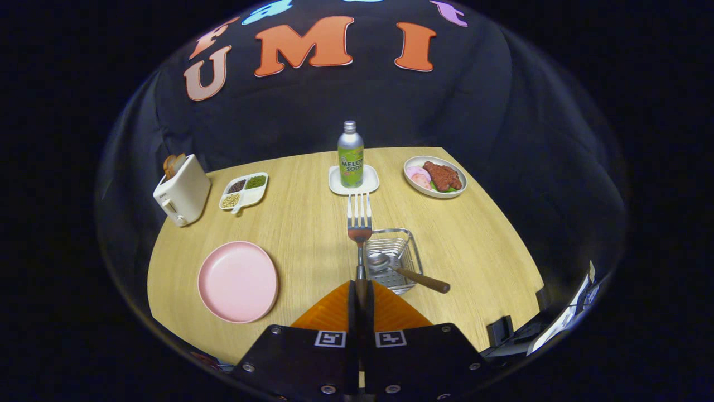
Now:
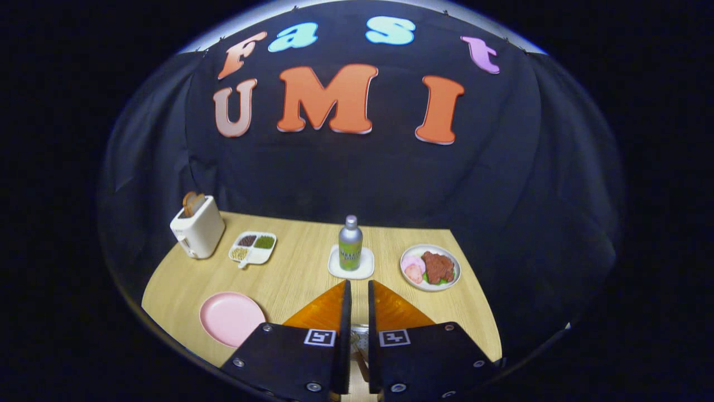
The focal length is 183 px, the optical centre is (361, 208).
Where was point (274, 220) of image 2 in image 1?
[262, 162]
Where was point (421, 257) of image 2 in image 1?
[423, 167]
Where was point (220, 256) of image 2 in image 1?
[211, 212]
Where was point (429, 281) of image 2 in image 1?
[438, 189]
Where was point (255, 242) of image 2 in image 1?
[246, 185]
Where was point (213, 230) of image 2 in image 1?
[200, 187]
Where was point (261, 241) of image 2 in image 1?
[252, 182]
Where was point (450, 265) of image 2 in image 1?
[454, 173]
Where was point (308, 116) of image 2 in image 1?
[287, 60]
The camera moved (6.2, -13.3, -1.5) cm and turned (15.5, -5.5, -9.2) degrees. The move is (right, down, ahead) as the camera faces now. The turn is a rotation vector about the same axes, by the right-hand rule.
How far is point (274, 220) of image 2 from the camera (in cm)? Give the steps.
Match in image 1: (262, 162)
Lens distortion: too large to triangulate
Depth ≈ 72.4 cm
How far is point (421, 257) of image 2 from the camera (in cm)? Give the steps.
Match in image 1: (423, 167)
Lens distortion: too large to triangulate
Depth ≈ 54.8 cm
